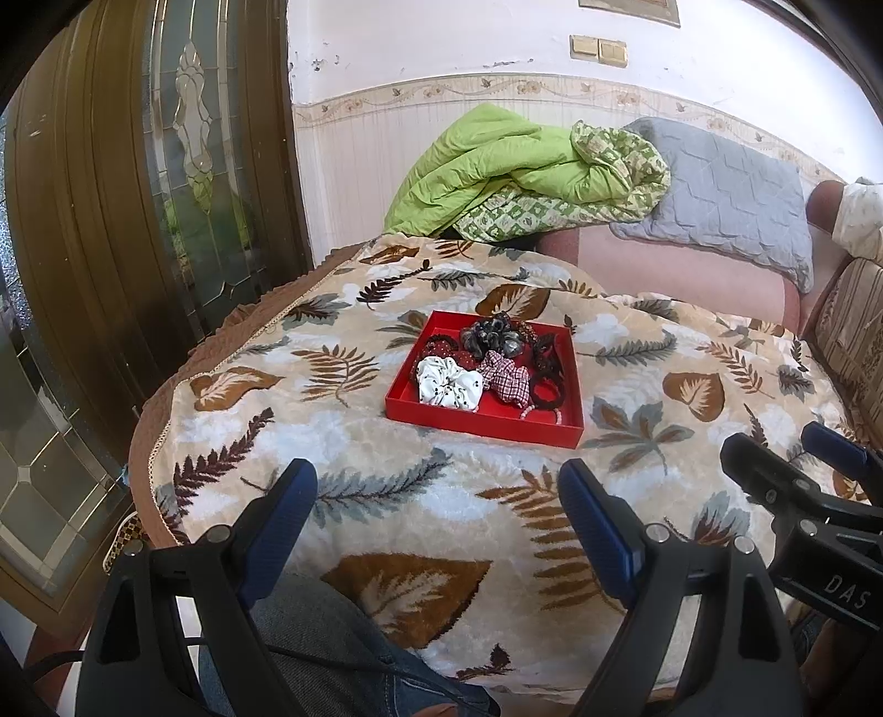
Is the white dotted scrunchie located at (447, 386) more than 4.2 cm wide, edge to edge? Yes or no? yes
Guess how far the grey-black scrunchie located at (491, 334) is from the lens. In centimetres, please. about 49.6 cm
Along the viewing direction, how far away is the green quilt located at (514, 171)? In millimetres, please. about 736 mm
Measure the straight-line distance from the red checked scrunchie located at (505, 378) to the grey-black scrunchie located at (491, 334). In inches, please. about 3.6 in
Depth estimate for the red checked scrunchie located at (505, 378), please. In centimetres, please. about 43.2 cm
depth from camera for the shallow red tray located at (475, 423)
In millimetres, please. about 393 mm
